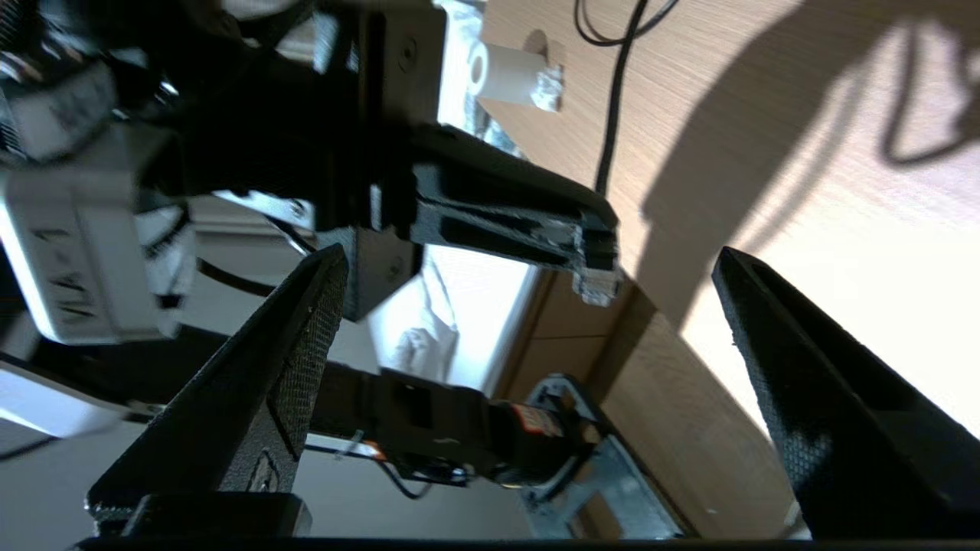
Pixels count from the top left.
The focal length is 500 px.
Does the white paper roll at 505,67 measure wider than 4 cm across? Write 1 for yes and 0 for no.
1
